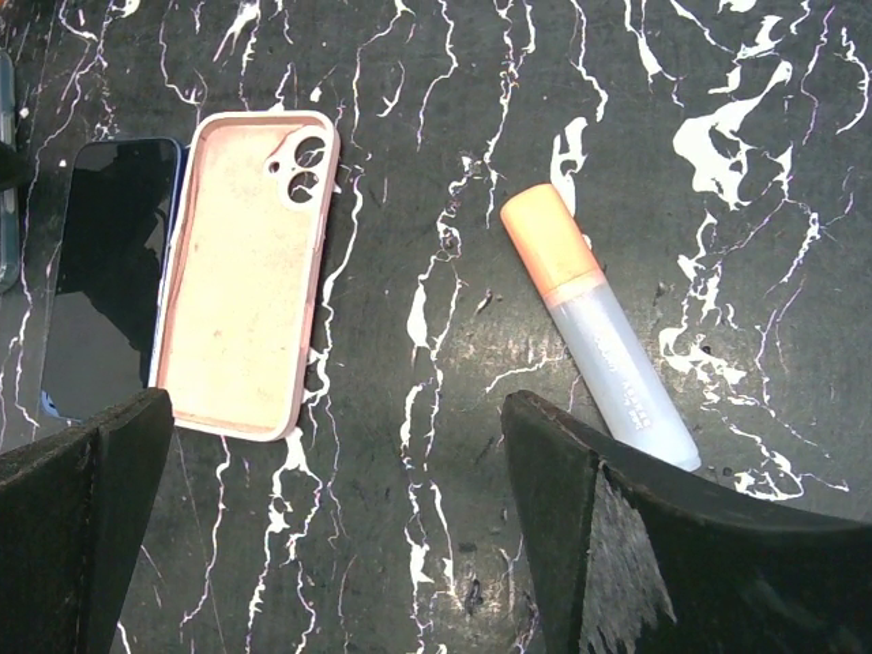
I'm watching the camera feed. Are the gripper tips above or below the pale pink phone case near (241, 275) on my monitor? below
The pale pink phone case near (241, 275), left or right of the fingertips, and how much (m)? 0.049 metres left
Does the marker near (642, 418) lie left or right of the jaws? right
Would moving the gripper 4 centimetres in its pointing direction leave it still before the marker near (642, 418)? no
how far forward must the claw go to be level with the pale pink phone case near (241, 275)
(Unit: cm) around 11.8 centimetres
